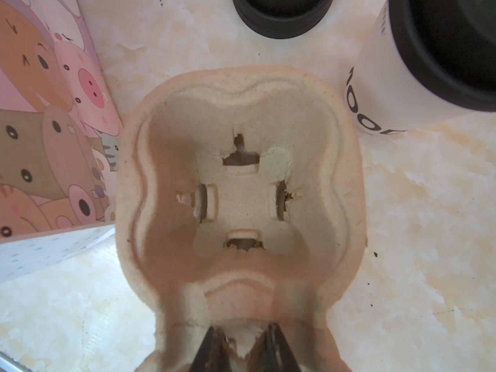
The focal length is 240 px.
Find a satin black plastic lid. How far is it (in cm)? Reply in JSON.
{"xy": [280, 16], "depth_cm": 18.9}
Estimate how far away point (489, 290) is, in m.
0.20
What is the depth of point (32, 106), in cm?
11.8
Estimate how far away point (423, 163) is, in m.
0.20
